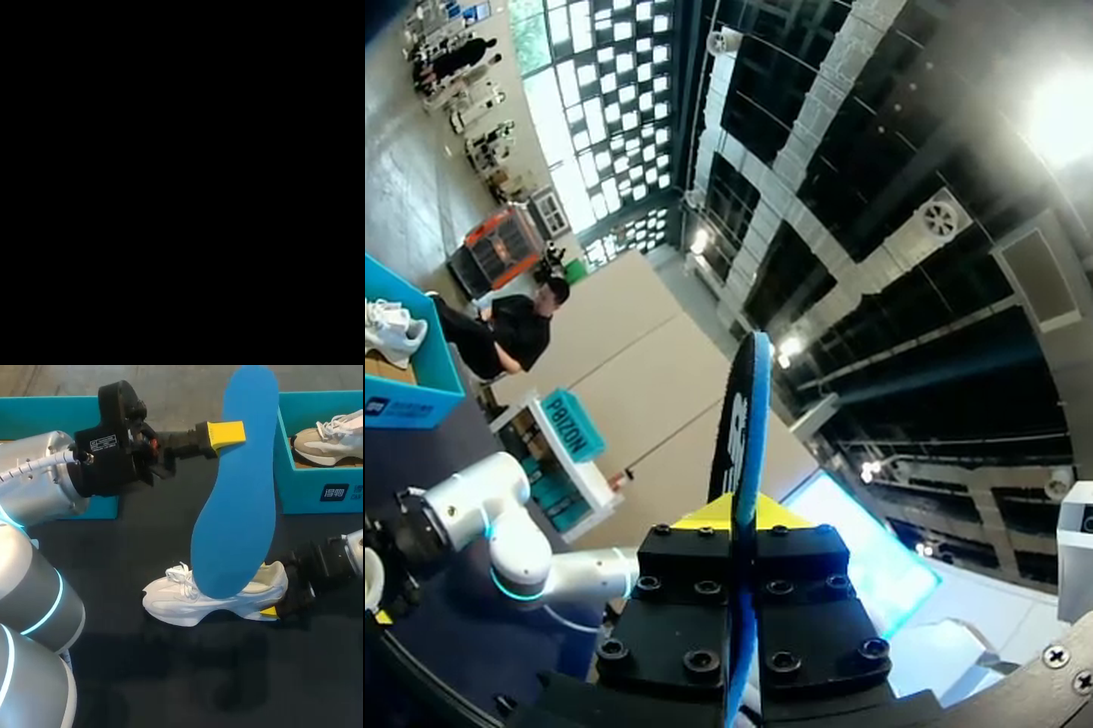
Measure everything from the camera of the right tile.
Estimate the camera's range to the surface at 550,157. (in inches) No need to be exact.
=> Estimated at 186in.
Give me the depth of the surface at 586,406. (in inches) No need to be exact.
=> Roughly 81in from the viewpoint.
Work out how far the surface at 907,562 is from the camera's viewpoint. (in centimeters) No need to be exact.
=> It's 131cm away.
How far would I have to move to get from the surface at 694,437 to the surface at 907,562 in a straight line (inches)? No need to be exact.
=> Best guess: 61in.
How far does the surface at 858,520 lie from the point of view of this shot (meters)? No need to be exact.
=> It's about 1.56m away.
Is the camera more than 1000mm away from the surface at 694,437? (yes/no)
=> yes
